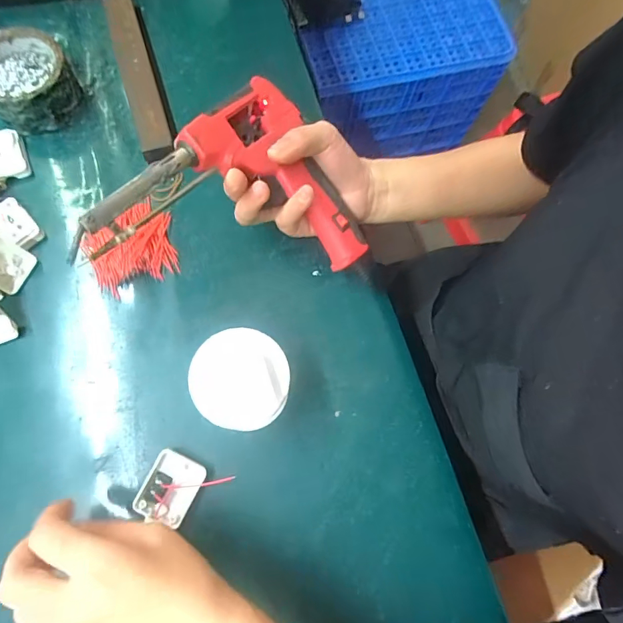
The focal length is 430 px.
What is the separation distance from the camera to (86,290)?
357 millimetres

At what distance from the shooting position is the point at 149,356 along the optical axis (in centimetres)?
34.3

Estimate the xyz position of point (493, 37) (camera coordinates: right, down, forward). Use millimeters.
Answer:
(379, -579, 950)

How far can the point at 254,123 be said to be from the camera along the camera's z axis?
0.31 metres

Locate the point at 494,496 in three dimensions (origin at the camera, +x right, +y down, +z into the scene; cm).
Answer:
(17.8, 18.4, 43.4)

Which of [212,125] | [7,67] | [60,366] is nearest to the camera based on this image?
[212,125]

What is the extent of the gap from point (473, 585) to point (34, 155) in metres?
0.52

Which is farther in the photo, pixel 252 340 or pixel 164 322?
pixel 164 322

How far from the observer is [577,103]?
12.62 inches

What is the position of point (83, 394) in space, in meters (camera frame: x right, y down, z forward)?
(-0.185, 0.067, 0.328)

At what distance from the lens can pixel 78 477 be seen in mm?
310

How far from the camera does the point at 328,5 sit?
892mm

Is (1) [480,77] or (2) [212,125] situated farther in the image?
(1) [480,77]

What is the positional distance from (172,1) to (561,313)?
49.7 centimetres

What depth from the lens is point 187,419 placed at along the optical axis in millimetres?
331

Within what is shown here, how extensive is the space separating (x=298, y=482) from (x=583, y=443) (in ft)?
0.61

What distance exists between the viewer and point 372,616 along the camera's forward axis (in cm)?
29.9

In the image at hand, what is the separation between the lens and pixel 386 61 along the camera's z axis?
90.7 centimetres

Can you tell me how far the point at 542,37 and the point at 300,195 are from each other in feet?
5.01

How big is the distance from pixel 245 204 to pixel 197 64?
243 millimetres

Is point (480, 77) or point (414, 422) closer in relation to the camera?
point (414, 422)

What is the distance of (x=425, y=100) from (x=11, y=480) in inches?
39.97

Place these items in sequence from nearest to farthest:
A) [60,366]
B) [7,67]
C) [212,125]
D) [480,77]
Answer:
[212,125] < [60,366] < [7,67] < [480,77]
